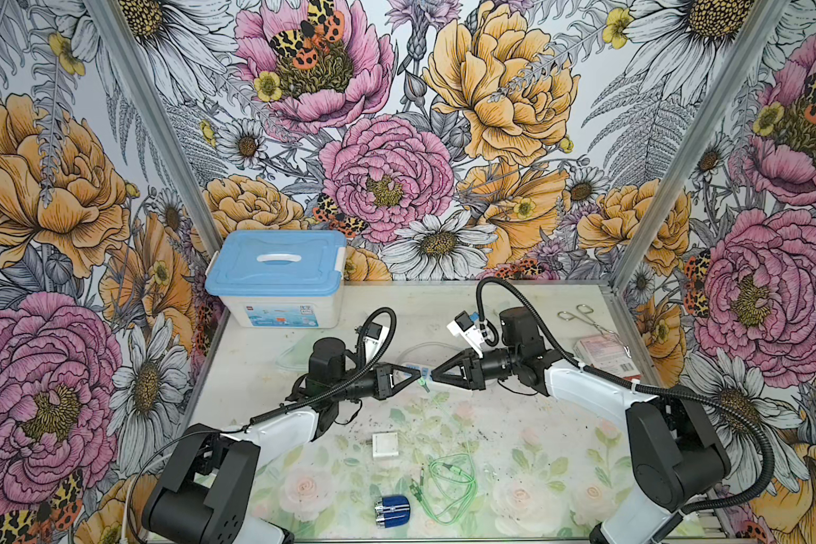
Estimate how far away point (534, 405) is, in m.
0.985
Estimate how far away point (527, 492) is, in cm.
84.8
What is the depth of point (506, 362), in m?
0.766
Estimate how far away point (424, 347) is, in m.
1.088
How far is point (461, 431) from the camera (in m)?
0.939
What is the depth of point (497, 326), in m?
1.134
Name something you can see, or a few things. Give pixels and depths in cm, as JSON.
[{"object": "metal surgical scissors", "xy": [582, 310], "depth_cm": 117.5}, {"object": "blue lid storage box", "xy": [265, 293], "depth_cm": 99.1}]
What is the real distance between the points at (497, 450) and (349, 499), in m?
0.339
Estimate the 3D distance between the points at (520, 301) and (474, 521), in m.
0.476
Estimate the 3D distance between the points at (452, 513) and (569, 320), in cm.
62.3
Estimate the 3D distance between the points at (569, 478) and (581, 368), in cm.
37.4
